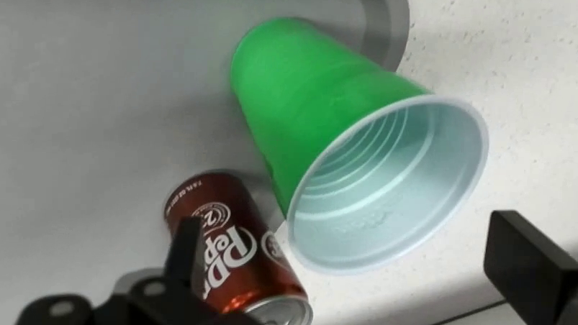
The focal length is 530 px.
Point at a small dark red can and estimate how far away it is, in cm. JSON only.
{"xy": [246, 280], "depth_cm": 26.2}
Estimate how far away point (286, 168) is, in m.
0.208
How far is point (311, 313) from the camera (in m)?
0.278
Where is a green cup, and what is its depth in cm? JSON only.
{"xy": [374, 146], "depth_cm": 25.9}
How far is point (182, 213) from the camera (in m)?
0.310
